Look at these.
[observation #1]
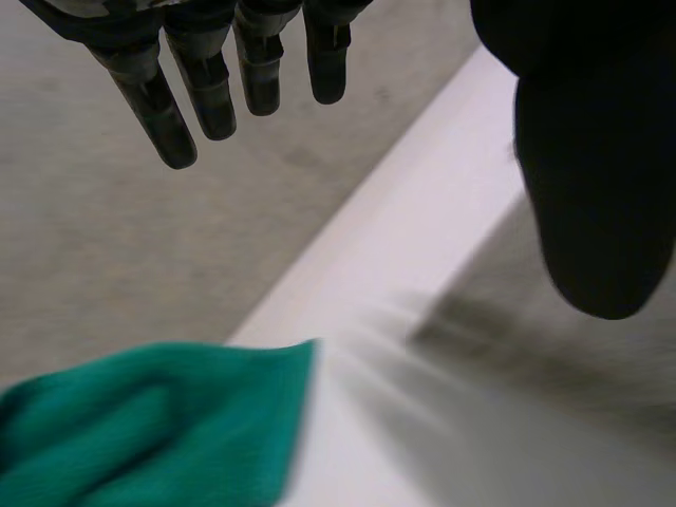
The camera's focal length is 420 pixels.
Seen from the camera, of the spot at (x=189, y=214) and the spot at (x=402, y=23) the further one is the spot at (x=402, y=23).
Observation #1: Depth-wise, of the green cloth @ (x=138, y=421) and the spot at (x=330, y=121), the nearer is the green cloth @ (x=138, y=421).
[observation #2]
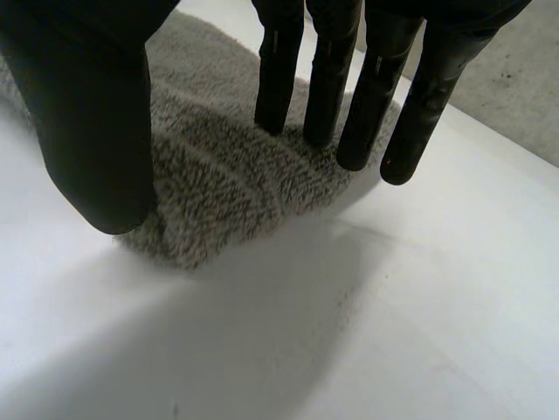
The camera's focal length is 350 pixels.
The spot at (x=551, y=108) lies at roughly 0.522 m from the camera.
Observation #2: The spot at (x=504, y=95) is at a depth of 0.552 m.
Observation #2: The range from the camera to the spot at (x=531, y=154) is 0.540 m.
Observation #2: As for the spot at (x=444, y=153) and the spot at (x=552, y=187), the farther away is the spot at (x=552, y=187).
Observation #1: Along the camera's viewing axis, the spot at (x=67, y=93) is 0.541 m out.
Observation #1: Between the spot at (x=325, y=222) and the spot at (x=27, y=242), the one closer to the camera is the spot at (x=27, y=242).
